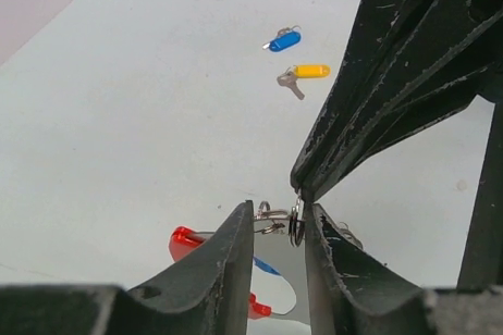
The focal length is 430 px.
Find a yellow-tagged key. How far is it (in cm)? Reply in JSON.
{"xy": [304, 71], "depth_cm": 56.7}
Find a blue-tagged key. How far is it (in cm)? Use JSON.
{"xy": [286, 38], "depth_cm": 60.9}
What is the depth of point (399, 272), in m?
0.40
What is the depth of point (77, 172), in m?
0.52
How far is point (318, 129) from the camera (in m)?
0.14
